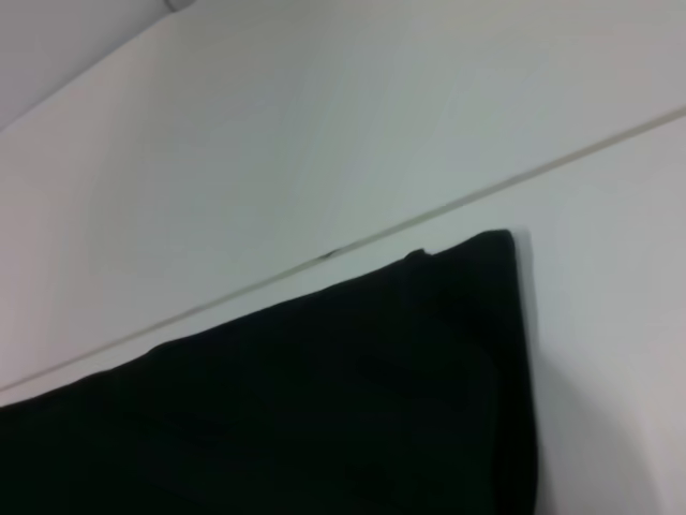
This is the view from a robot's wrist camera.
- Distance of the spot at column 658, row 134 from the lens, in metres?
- About 0.306 m.
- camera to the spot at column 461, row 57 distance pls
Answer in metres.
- About 0.439 m.
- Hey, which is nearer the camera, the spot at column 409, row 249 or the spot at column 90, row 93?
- The spot at column 409, row 249.
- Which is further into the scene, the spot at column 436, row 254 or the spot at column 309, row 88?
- The spot at column 309, row 88.
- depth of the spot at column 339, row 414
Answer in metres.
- About 0.306 m.
